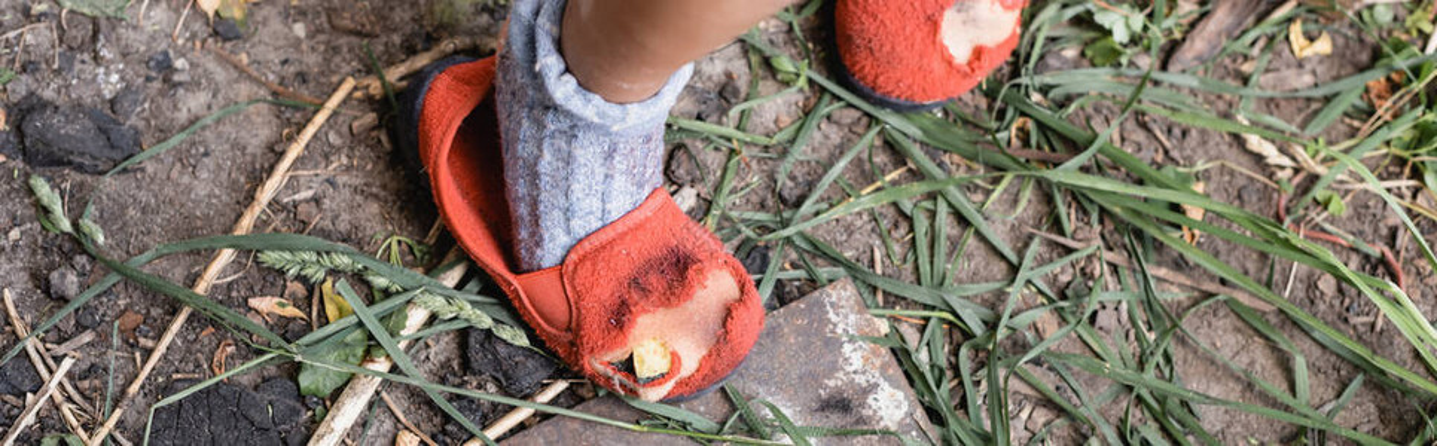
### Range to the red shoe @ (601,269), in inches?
Relative to the camera, the red shoe @ (601,269) sits at a depth of 19.1 in.

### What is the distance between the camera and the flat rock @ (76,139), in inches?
The distance from the camera to the flat rock @ (76,139) comes out to 21.0 in.

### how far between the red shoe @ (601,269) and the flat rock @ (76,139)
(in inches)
The real-world distance between the red shoe @ (601,269) and the flat rock @ (76,139) is approximately 9.4 in.

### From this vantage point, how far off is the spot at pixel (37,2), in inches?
The spot at pixel (37,2) lies at roughly 22.0 in from the camera.

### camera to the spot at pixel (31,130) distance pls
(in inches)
From the lens, the spot at pixel (31,130) is about 21.0 in away.

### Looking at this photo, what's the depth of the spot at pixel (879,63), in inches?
Seen from the camera, the spot at pixel (879,63) lies at a depth of 23.2 in.

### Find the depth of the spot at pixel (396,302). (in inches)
Seen from the camera, the spot at pixel (396,302) lies at a depth of 20.6 in.

